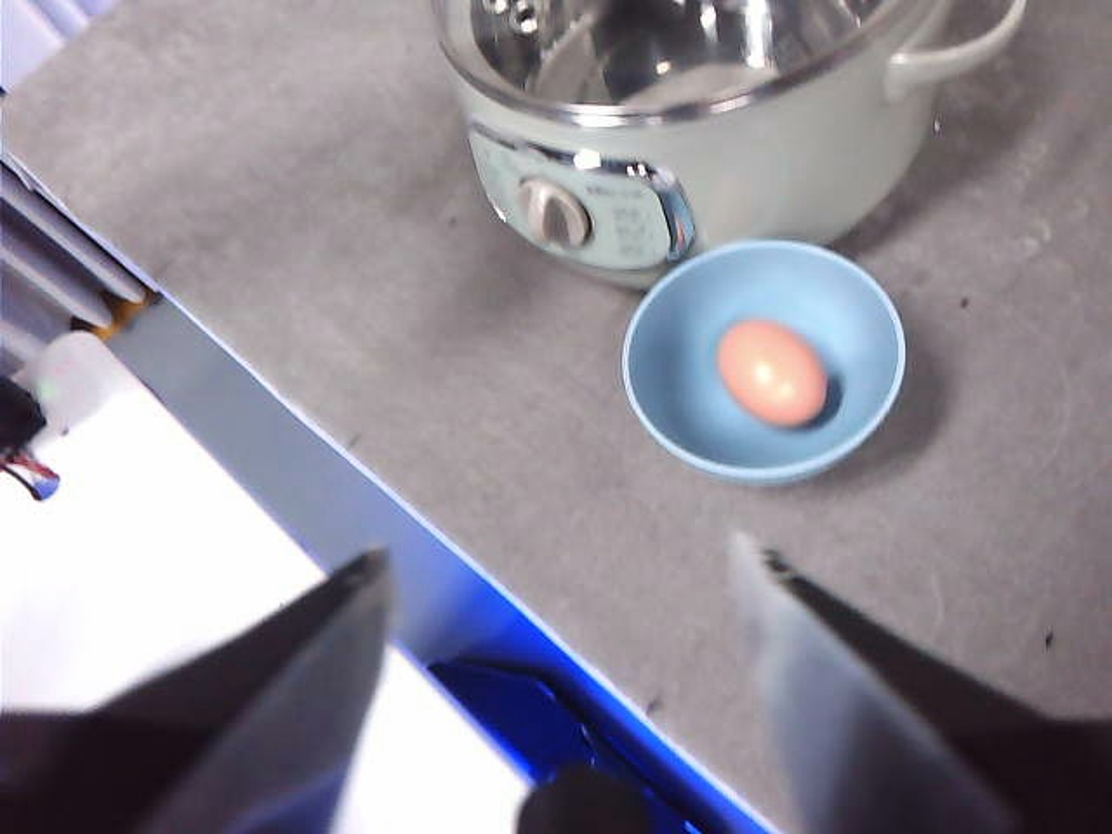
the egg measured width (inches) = 2.3
